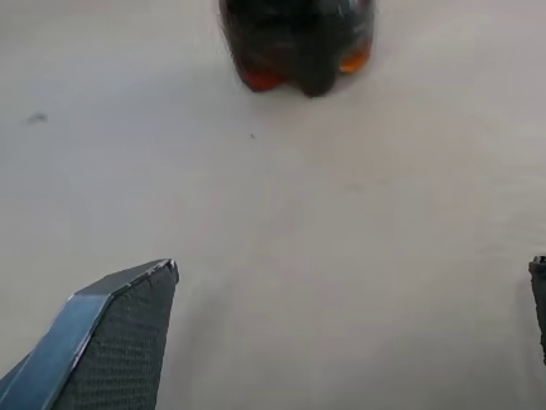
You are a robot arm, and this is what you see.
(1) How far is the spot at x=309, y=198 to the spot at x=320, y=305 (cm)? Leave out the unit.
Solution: 3.7
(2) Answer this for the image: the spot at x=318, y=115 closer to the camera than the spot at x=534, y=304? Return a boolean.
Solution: False
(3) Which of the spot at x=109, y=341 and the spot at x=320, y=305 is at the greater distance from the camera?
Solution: spot at x=320, y=305
